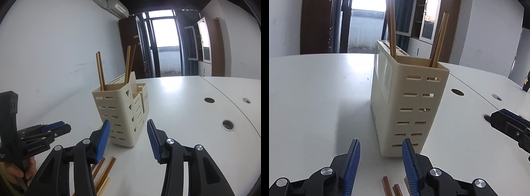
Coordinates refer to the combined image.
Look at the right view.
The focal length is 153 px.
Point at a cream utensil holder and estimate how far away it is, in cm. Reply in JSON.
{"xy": [408, 106], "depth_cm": 20.4}
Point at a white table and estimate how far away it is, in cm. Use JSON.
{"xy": [284, 101], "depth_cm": 35.6}
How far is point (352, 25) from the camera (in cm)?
291.9
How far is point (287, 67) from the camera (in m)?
0.571
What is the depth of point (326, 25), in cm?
184.7
